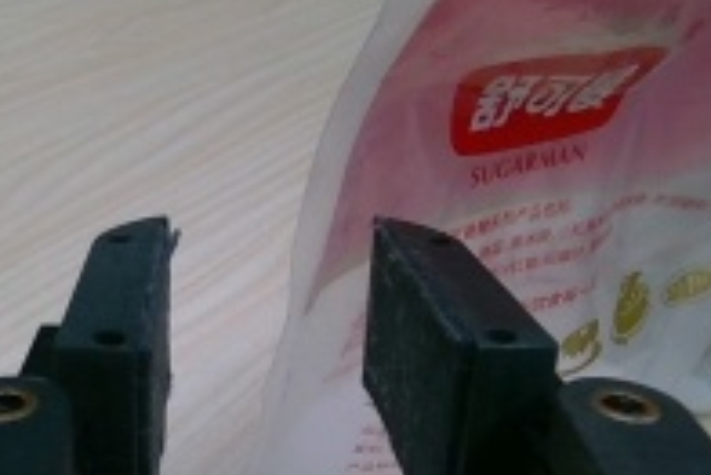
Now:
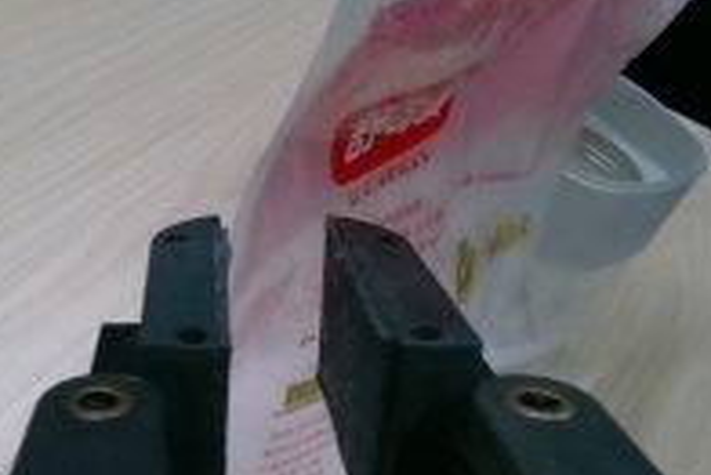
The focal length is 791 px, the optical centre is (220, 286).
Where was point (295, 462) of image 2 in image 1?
out of view
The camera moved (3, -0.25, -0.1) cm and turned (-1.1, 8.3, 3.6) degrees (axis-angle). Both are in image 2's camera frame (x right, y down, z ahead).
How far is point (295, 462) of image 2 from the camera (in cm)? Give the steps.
In image 1: out of view, so can't triangulate
Depth by eye ≈ 16.3 cm
